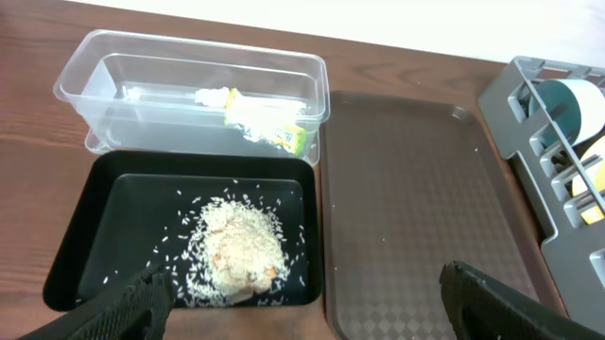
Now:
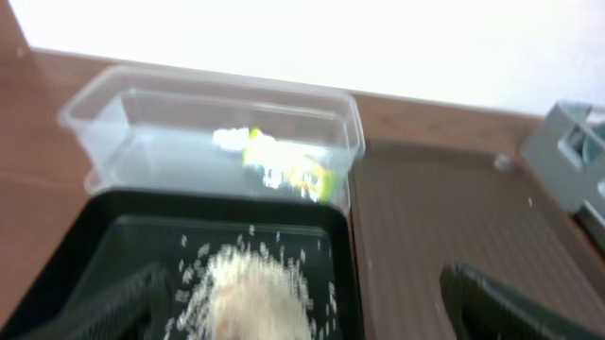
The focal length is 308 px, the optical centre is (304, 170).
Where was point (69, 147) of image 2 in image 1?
[60, 108]
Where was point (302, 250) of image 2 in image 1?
[278, 199]
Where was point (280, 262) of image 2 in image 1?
[260, 209]
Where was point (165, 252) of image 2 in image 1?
[164, 204]
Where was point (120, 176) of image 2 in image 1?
[115, 136]
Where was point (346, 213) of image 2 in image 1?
[314, 167]
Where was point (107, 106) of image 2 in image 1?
[93, 72]
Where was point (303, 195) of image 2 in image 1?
[279, 150]
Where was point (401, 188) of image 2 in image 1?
[365, 140]
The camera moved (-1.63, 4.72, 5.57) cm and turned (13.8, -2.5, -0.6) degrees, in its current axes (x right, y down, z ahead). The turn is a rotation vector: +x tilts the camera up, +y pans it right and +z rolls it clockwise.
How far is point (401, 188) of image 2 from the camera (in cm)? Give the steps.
Same point in image 1: (365, 140)
Lens distortion: small
Without the rotation = (365, 140) rotated by (-13.8, 2.5, 0.6) degrees = (379, 215)
Shift in y = 215 - 188 = 27 px
Pixels from centre = 215 - 170 = 45 px
Depth = (focal length * move down - pixels from centre * move ahead) / shift = (308 * 4.72 - 45 * 5.57) / 27 = (1453.76 - 250.65) / 27 = 1203.11 / 27 = 44.6 cm
